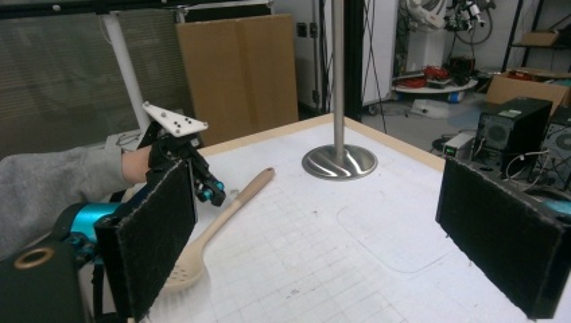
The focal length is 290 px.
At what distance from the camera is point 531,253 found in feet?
0.206

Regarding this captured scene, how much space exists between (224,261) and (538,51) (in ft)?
12.799

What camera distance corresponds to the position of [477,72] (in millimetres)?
3259

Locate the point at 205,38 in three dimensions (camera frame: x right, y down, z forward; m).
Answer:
(-0.514, -0.790, 1.878)

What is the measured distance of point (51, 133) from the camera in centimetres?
254.1

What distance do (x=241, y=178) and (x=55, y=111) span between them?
8.942 feet

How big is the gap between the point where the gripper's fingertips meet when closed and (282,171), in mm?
462

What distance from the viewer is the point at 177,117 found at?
432 mm

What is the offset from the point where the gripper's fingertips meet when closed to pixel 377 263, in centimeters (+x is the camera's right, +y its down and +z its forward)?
(10.3, 11.7, 24.1)

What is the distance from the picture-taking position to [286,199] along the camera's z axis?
1.609 ft

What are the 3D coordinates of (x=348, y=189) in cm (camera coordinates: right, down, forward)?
(10.7, 4.8, 50.0)

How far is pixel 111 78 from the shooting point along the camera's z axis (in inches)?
100.85

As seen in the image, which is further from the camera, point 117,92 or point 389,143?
point 117,92

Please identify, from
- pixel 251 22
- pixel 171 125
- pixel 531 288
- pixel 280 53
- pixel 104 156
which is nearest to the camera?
pixel 531 288

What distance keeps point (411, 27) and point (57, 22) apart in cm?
324.2

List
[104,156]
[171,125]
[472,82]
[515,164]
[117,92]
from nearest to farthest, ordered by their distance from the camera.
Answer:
1. [171,125]
2. [104,156]
3. [515,164]
4. [117,92]
5. [472,82]

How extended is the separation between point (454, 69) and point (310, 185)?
3461 mm

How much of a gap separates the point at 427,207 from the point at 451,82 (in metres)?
3.146

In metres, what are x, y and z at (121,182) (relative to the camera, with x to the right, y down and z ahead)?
(-0.257, 0.034, 0.458)

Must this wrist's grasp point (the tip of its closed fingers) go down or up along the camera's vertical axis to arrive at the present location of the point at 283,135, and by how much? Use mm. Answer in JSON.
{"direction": "up", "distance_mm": 71}

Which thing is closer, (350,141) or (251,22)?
(350,141)

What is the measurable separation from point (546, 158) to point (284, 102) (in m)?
1.605

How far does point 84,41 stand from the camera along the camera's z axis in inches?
93.79

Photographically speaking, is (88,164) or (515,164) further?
(515,164)

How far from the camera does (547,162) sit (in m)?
1.405

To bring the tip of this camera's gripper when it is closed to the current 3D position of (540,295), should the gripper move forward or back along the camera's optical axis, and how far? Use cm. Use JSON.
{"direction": "back", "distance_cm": 5.1}

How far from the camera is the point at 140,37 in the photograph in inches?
99.08
